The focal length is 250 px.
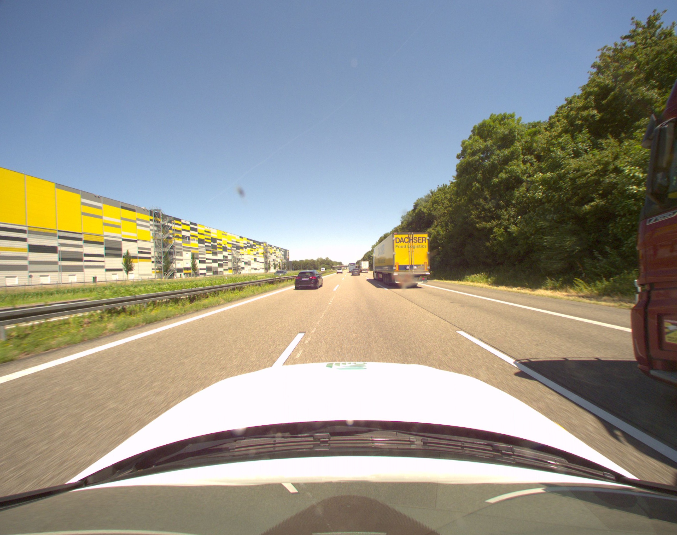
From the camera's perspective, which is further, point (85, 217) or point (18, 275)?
point (85, 217)

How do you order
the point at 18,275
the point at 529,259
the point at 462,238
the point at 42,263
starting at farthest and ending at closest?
the point at 42,263 → the point at 18,275 → the point at 462,238 → the point at 529,259

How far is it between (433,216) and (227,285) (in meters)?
40.2

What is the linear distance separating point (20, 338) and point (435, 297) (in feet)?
45.3

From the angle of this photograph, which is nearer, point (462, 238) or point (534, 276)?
point (534, 276)

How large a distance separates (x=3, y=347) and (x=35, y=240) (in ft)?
307

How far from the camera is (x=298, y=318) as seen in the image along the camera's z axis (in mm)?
8002

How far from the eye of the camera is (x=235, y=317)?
8477 millimetres

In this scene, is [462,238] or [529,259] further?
[462,238]

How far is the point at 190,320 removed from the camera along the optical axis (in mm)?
7962

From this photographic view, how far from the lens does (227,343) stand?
5.34 metres

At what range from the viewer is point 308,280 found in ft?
56.1

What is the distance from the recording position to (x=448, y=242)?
34.2 metres

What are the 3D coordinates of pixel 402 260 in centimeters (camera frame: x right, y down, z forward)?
(397, -37, 1697)

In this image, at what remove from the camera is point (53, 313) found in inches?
257

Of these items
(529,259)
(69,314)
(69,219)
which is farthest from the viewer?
(69,219)

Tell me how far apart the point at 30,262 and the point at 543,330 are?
101191mm

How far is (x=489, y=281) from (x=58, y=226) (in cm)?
10424

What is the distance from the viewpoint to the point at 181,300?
445 inches

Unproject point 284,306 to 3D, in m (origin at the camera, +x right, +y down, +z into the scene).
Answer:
(-2.45, 1.66, 10.51)

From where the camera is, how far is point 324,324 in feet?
23.2

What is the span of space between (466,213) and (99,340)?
93.2 feet

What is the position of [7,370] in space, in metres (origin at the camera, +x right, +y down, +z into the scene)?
(-5.32, 1.64, 4.01)
